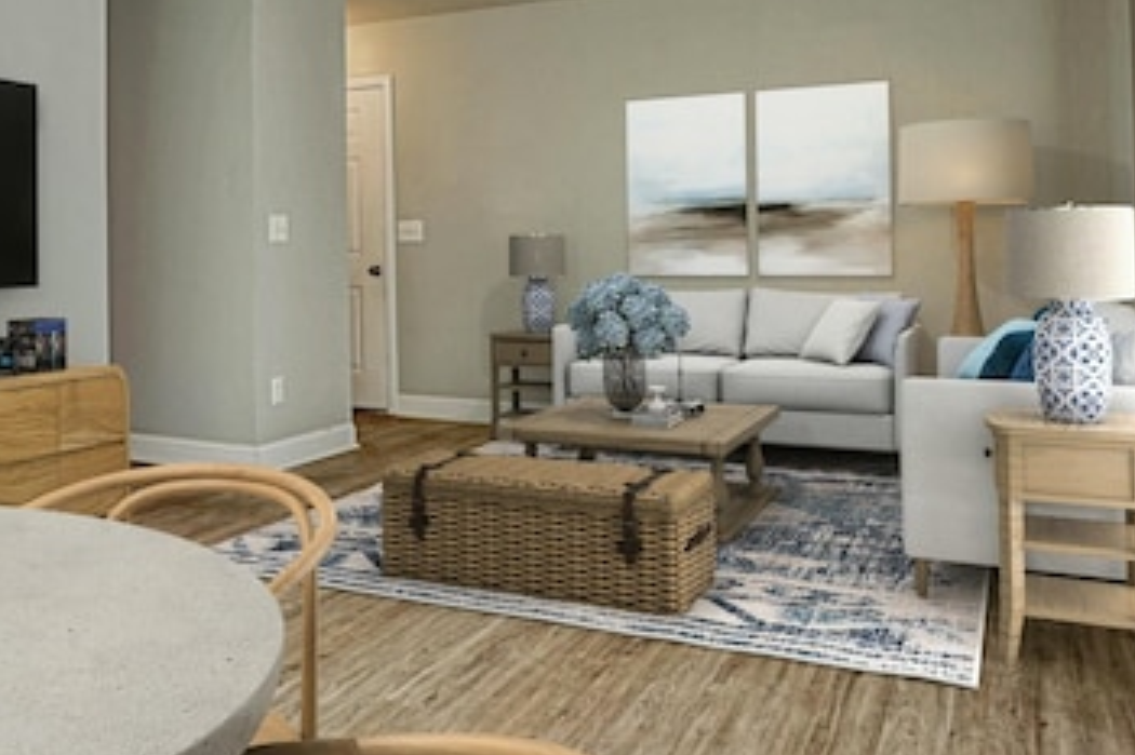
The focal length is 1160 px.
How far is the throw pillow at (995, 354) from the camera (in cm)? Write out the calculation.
Endpoints: (956, 371), (1032, 371)
Real size ≈ 23.4 cm
Size in pixels = 1032 - 956 = 76 px
Depth = focal length * real size / size in pixels = 1160 * 23.4 / 76 = 357.2 cm
